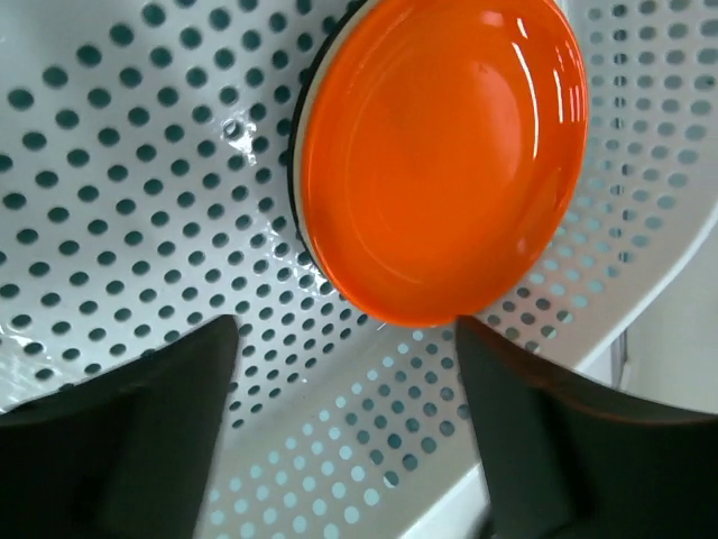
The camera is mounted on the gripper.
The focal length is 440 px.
| sensor-to-surface at (261, 257) distance | 190 mm |
| the surface at (385, 235) distance from viewpoint | 198 mm |
| the surface at (301, 258) range from camera | 200 mm |
| viewer distance to the surface at (175, 164) | 156 mm |
| the surface at (394, 440) observed depth | 208 mm |
